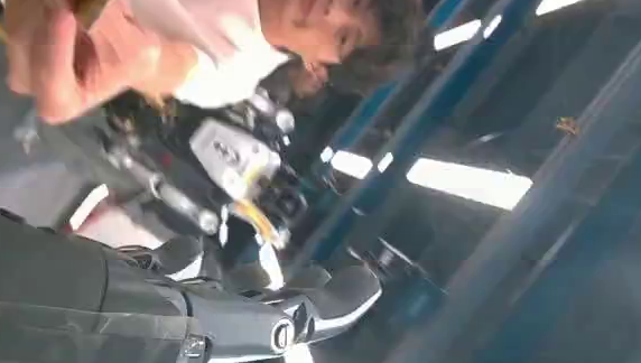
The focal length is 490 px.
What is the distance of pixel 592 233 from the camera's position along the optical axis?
2.19 metres

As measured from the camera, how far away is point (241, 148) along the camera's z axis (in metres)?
2.04

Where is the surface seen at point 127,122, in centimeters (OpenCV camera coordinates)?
(-86.8, -26.4, 207.7)

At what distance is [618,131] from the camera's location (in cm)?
237.9

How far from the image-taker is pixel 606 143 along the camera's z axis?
238.5cm

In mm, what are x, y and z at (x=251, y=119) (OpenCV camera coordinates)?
(-312, -279, 2138)

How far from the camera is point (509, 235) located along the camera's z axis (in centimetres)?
236.0

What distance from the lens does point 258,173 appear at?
2078 millimetres

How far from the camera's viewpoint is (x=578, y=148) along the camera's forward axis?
7.772ft

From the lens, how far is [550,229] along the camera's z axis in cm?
241.1

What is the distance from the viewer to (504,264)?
2386 millimetres
